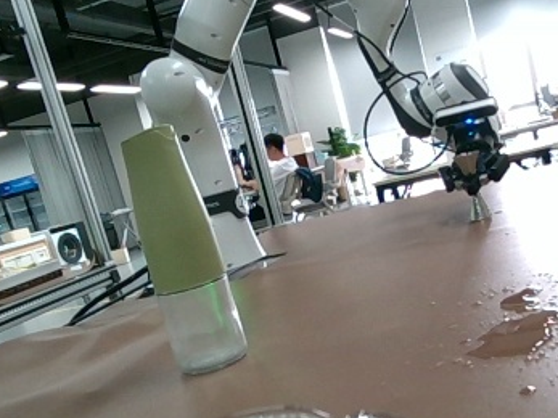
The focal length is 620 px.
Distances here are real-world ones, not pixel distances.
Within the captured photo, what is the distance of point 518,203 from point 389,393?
0.79 metres

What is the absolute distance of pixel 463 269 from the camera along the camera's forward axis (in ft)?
2.41

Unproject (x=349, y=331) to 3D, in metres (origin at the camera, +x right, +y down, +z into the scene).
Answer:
(0.070, 0.122, 0.605)

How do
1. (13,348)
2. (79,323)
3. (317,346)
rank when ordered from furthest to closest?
(79,323), (13,348), (317,346)

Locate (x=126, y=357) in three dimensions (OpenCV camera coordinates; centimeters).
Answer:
(-17.5, 17.4, 74.2)

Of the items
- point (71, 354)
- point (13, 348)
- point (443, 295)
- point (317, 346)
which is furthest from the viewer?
point (13, 348)

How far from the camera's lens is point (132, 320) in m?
0.94

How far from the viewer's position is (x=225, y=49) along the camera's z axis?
117.7cm

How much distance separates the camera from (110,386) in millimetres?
647

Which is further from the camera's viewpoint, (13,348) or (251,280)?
(251,280)

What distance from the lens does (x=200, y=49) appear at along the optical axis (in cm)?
115.7

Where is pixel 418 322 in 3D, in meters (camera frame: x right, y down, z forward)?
(0.132, 0.107, 0.572)

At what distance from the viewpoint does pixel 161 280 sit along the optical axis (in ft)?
1.99

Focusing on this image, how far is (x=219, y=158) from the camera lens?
3.789ft

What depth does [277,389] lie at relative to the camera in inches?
19.75

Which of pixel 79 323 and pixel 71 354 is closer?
pixel 71 354

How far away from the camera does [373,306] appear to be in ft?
2.22

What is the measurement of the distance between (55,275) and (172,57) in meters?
1.20

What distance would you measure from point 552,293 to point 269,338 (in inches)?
11.64

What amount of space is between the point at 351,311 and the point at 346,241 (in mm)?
519

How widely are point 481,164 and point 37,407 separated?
0.74 meters

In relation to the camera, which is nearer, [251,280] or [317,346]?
[317,346]

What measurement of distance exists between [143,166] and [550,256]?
452mm
